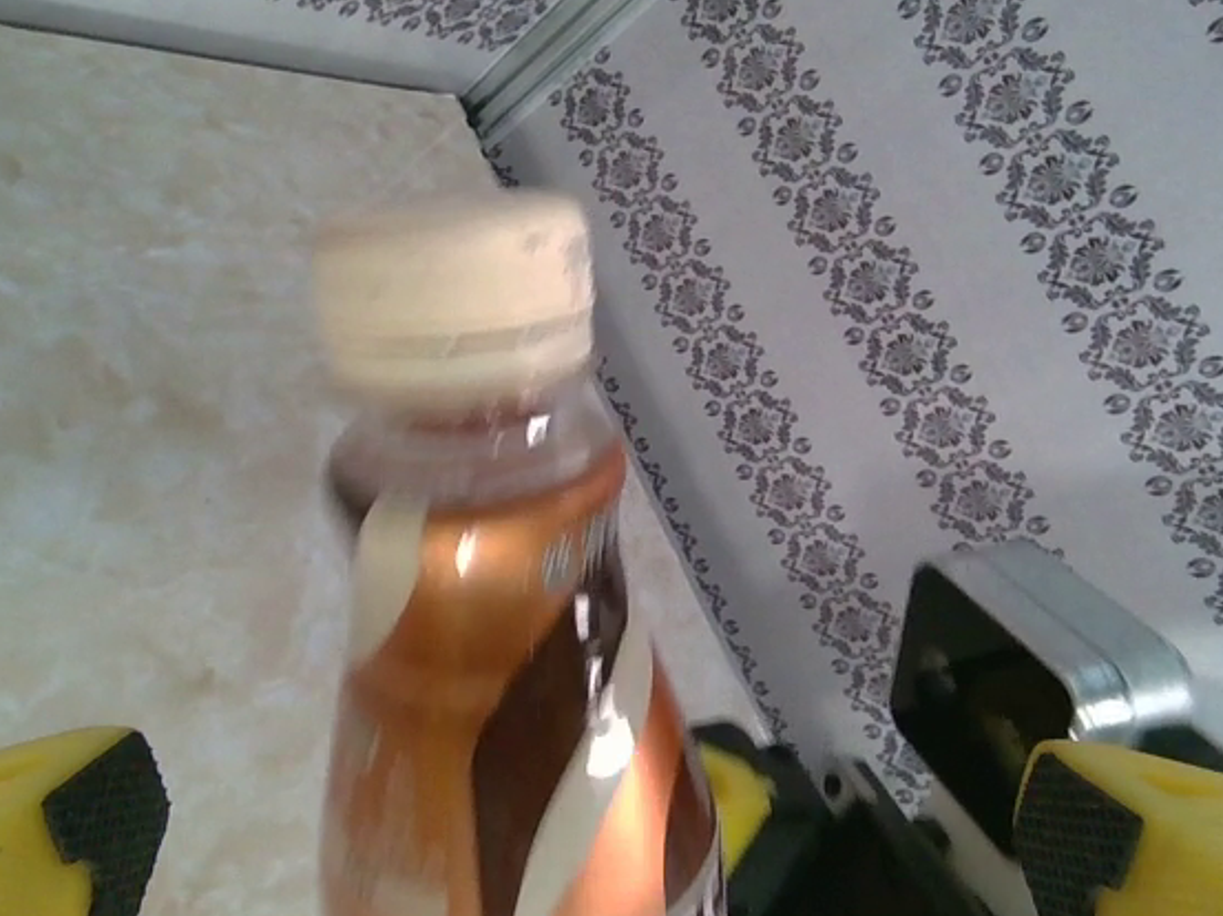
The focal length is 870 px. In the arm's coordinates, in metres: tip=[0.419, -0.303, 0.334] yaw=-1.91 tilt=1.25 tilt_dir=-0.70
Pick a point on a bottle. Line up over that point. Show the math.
Bottle: at (523, 824)
Where the gripper would land: (490, 805)
Offset right in the image ≈ 0.005 m
Offset up in the image ≈ -0.001 m
Image right, in the arm's axes = (cos(yaw), sin(yaw)) = (cos(-1.91), sin(-1.91)) = (-0.333, -0.943)
Image up, in the arm's axes = (-sin(yaw), cos(yaw)) = (0.943, -0.333)
Move = offset right × image right + offset up × image up = 0.005 × (-0.333, -0.943) + (-0.001) × (0.943, -0.333) = (-0.003, -0.004) m
Goal = tip + move = (0.419, -0.303) + (-0.003, -0.004) = (0.416, -0.307) m
Length of the move = √((-0.003)² + (-0.004)²) = 0.005 m
Lined up already (within 0.02 m)? 0.005 < 0.02, so yes
